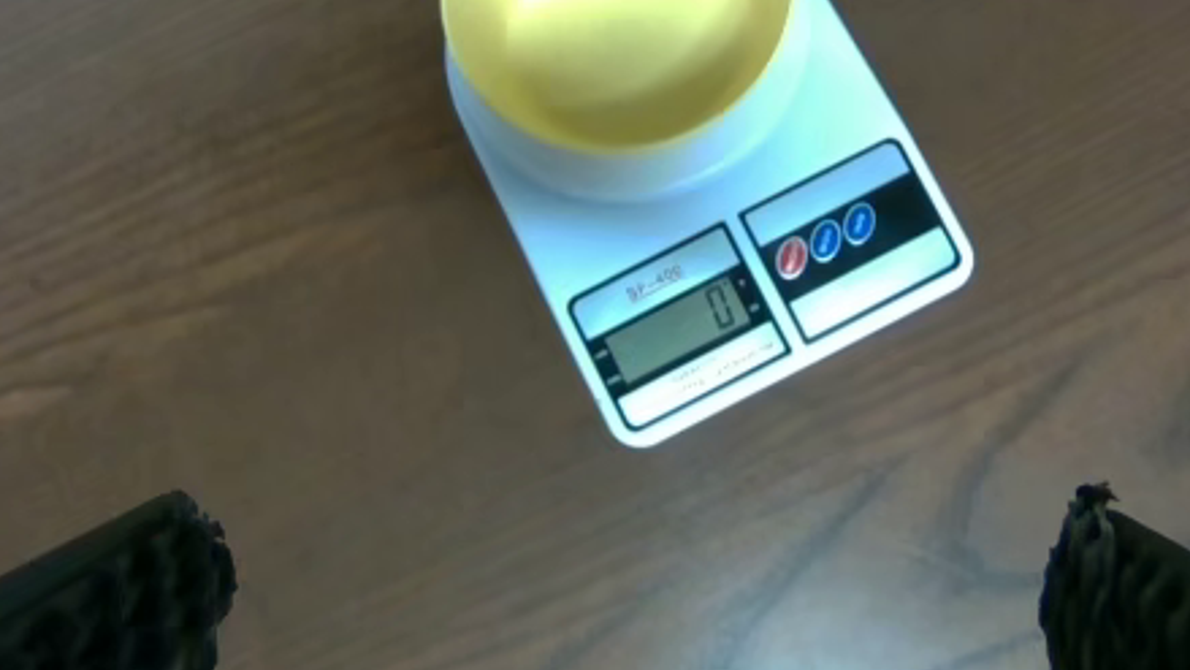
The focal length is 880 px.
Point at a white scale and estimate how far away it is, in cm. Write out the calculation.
Location: (719, 283)
Endpoints: (533, 265), (882, 90)
Size in the image = √((882 − 533)² + (265 − 90)²) = 390 px
Real size ≈ 14.9 cm
Distance = focal length × real size / size in the image = 880 × 14.9 / 390 = 33.6 cm
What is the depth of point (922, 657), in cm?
31.5
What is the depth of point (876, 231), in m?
0.331
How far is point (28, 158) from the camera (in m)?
0.387
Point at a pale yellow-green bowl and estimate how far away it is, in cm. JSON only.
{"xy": [616, 4], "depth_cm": 32.7}
